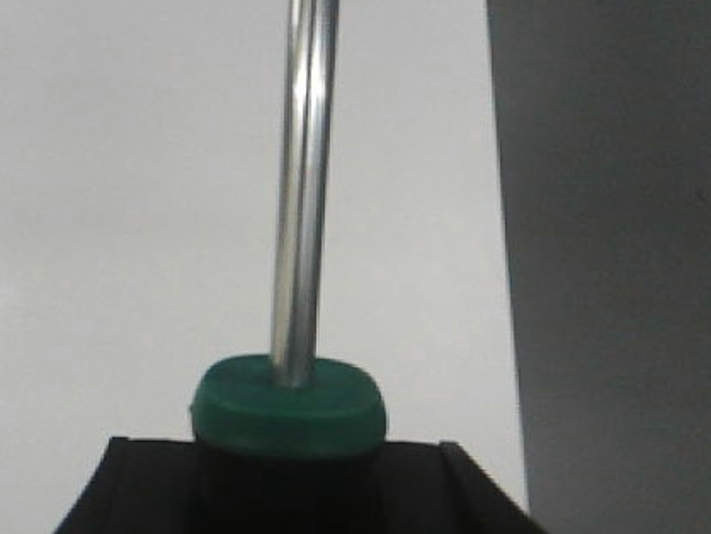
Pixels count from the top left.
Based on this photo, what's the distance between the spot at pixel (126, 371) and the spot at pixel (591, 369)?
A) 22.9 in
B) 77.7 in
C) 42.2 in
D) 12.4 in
C)
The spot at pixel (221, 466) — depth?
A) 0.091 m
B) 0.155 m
A)
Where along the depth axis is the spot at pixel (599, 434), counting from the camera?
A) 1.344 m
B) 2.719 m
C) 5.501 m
A)
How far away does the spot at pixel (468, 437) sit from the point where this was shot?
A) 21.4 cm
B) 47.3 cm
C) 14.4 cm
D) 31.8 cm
B)
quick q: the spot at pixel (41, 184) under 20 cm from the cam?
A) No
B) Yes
A)
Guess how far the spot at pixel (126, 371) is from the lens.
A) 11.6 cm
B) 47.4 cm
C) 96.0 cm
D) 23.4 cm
B)
